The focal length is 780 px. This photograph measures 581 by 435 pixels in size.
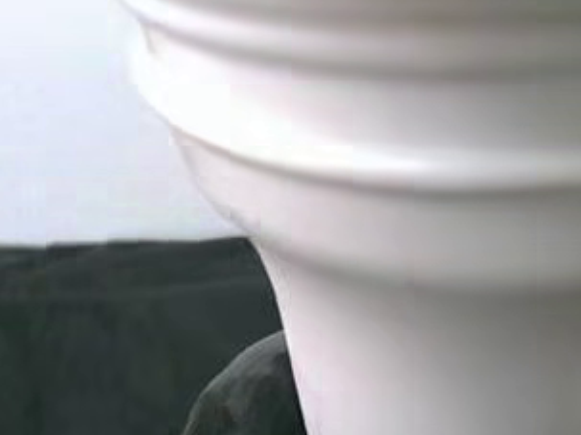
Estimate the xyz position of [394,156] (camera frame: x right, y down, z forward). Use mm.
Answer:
(8, -5, 59)

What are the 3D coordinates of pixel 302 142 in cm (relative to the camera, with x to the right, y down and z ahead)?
(0.1, -0.6, 6.1)

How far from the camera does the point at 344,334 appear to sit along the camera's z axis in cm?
6.1

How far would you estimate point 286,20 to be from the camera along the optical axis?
0.184ft

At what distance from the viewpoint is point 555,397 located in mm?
57

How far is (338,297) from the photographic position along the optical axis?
0.210ft

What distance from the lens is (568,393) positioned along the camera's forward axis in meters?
0.06

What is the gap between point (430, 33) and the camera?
53 mm

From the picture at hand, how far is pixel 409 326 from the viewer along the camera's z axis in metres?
0.06

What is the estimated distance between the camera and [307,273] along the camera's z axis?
65mm

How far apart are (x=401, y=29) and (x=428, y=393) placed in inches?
1.04

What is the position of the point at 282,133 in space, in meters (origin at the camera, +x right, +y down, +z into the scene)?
(0.000, -0.006, 0.062)

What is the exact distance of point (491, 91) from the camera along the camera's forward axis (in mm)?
54
